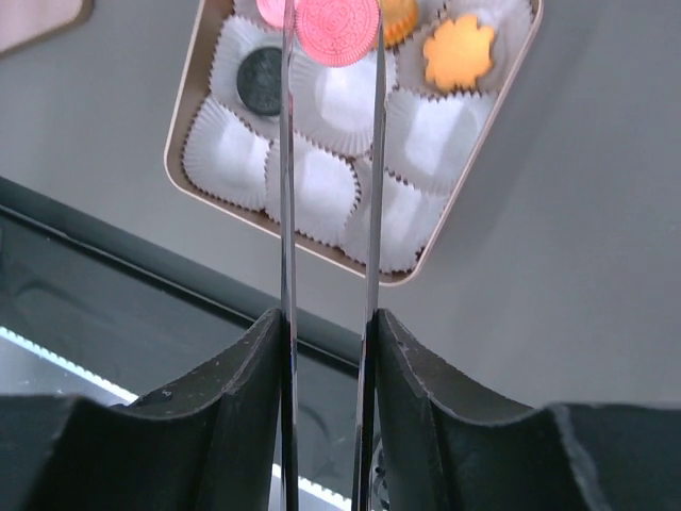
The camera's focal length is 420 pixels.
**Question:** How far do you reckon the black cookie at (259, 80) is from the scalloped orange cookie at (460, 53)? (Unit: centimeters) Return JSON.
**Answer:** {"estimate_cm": 13.5}

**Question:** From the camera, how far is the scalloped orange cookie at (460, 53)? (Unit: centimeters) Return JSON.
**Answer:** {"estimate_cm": 25.2}

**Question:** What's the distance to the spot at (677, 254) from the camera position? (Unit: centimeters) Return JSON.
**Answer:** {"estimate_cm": 26.6}

